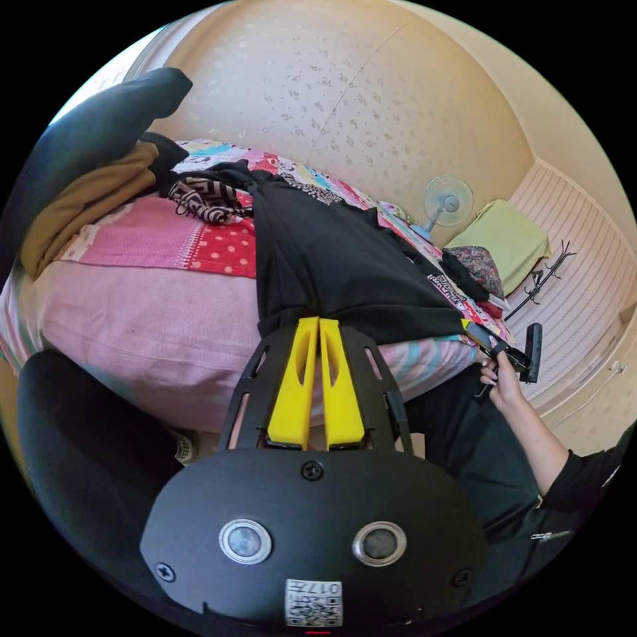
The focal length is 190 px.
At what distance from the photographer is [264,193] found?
1.135ft

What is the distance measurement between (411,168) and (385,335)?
2.063 meters

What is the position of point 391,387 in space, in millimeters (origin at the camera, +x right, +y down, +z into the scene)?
(33, 28, 79)

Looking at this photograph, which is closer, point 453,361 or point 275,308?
point 275,308

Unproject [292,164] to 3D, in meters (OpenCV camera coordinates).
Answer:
(-0.196, -1.157, 1.043)

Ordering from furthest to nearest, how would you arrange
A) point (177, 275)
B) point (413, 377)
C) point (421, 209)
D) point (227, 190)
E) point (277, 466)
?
point (421, 209) → point (413, 377) → point (227, 190) → point (177, 275) → point (277, 466)

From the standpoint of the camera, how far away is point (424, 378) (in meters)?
0.328

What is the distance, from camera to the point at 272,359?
0.299 ft

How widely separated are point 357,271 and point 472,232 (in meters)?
2.763

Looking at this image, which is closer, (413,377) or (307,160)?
(413,377)

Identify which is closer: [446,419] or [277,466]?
[277,466]

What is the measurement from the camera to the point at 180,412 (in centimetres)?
17.0

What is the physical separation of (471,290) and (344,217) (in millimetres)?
794

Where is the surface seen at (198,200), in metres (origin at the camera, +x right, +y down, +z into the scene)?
(-0.170, -0.176, 0.195)

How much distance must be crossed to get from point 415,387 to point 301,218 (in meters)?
0.414

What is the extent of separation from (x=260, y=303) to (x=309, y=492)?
158 millimetres

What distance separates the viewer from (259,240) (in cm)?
20.3

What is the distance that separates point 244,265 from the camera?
7.29 inches

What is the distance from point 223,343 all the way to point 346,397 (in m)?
0.123

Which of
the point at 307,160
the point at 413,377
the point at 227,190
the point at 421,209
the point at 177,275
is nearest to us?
the point at 177,275

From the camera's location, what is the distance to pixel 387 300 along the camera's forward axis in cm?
24.1

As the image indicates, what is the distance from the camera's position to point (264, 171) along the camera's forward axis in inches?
18.26

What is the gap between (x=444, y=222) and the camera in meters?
1.374
